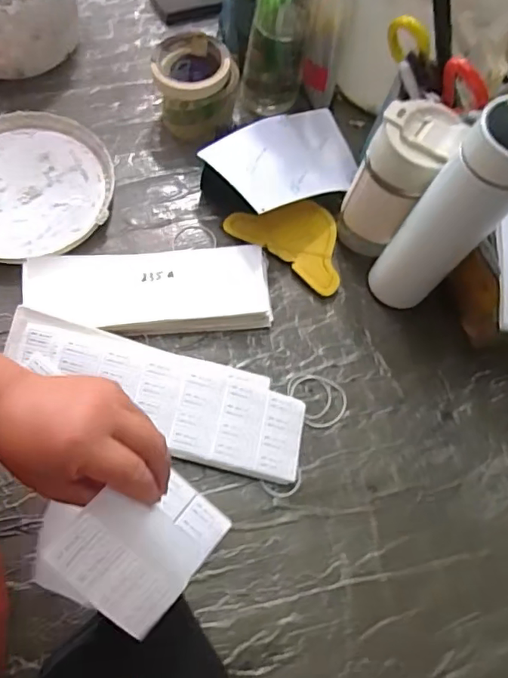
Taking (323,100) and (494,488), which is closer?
(494,488)

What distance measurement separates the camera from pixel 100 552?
11.90 inches

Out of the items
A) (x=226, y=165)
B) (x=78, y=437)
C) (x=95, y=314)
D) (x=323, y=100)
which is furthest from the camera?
(x=323, y=100)

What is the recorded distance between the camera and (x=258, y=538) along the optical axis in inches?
18.99

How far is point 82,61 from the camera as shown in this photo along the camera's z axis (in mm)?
690

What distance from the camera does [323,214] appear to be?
624 millimetres

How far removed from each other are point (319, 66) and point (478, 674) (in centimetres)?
65.0

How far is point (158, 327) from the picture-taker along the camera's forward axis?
538 mm

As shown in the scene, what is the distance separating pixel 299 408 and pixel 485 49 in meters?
0.398

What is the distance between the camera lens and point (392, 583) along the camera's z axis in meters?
0.488

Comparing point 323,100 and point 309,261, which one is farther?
point 323,100

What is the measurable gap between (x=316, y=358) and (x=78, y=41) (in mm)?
549

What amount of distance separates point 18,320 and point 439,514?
45.3 cm

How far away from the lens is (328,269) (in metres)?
0.606

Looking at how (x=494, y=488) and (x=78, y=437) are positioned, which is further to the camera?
(x=494, y=488)

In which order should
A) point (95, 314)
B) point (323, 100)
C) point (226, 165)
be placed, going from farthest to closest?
point (323, 100)
point (226, 165)
point (95, 314)

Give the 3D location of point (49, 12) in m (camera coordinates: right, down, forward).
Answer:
(-0.259, -0.400, 0.604)

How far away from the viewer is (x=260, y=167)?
57.9 centimetres

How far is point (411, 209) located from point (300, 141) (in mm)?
179

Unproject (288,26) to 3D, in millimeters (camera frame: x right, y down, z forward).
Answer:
(27, -357, 620)

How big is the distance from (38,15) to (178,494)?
586 millimetres

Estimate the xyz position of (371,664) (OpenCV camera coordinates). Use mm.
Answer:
(91, 279, 454)

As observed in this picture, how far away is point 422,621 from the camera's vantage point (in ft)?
1.568
